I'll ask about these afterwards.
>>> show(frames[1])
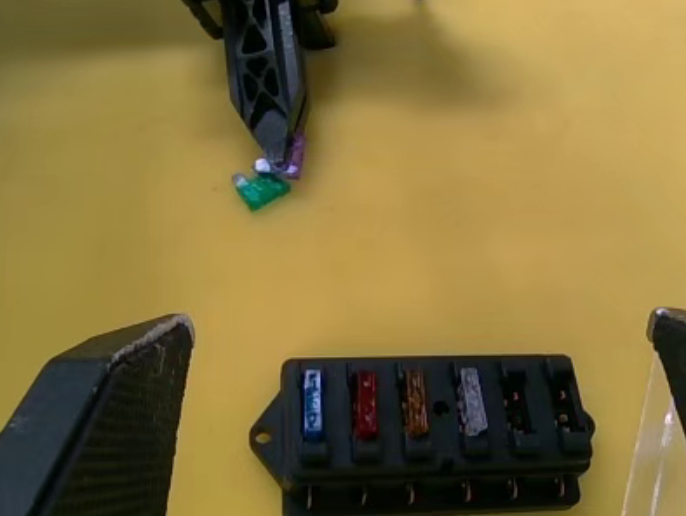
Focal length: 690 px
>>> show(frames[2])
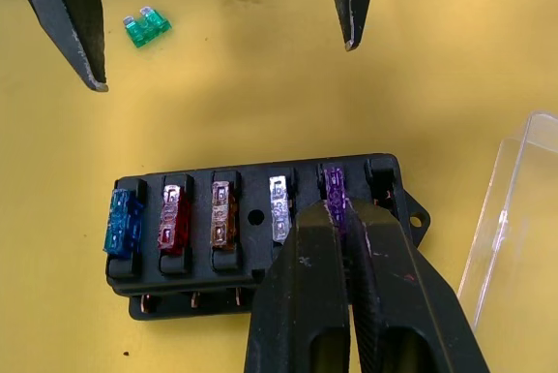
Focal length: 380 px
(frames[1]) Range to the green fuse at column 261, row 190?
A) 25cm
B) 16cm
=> A
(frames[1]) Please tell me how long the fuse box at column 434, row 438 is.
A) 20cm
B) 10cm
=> B
